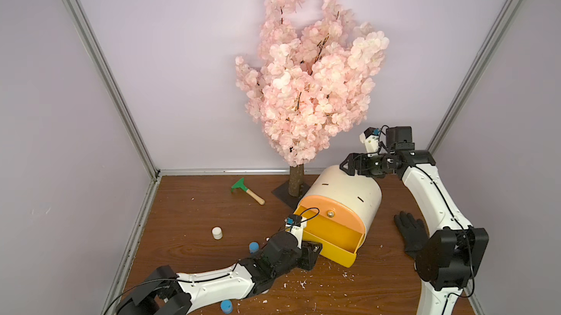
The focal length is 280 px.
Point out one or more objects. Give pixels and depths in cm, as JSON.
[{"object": "pink cherry blossom tree", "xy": [298, 105], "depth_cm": 68.4}, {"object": "green toy hammer", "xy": [241, 183], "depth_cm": 115.0}]
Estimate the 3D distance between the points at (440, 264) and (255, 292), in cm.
38.3
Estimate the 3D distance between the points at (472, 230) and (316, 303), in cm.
49.7
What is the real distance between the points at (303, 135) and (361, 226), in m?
0.311
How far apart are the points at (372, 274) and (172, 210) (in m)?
0.784
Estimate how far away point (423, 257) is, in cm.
56.9
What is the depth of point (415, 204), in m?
0.628
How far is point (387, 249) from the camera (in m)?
0.986
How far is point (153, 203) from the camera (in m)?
1.141
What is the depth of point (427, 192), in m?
0.593
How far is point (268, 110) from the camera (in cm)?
69.9
